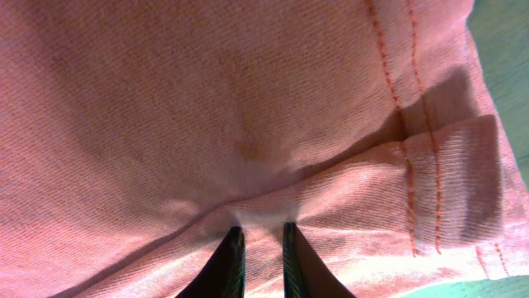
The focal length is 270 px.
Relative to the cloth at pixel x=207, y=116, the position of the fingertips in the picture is lower.
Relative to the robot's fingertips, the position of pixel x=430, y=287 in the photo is lower.
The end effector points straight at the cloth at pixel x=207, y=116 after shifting 0.5 inches to the left and 2.0 inches up.
